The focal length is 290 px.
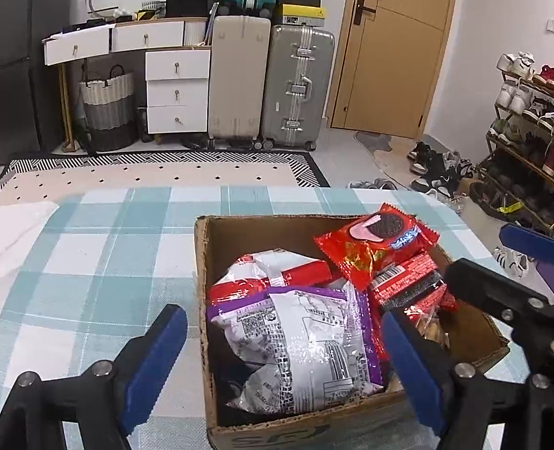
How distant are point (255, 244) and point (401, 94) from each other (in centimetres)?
278.1

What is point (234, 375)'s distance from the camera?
0.183 metres

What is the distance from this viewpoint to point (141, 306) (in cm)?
32.2

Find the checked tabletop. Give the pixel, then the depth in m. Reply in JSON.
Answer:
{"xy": [102, 265], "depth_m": 0.360}

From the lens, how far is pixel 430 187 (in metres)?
1.864

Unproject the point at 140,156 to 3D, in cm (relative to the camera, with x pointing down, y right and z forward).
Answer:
(-46.4, -92.5, 179.7)

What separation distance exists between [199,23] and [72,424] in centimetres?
196.8

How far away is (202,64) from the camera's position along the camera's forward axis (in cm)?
161.0

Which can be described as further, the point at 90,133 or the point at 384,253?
the point at 90,133

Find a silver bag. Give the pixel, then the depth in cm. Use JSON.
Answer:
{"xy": [307, 351], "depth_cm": 16.1}

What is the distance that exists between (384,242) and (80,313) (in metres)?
0.353

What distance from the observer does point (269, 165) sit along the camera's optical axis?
185.8 centimetres

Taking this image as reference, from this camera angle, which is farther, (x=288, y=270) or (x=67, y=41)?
(x=67, y=41)

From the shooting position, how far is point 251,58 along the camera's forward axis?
1634 millimetres

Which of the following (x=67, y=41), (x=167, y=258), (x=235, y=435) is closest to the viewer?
(x=235, y=435)

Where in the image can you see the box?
[317, 432]

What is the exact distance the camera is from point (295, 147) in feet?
6.907

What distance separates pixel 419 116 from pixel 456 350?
9.787 ft

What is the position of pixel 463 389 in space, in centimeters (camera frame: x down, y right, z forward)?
(4.6, 5.1, 5.9)

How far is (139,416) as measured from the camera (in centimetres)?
6.2
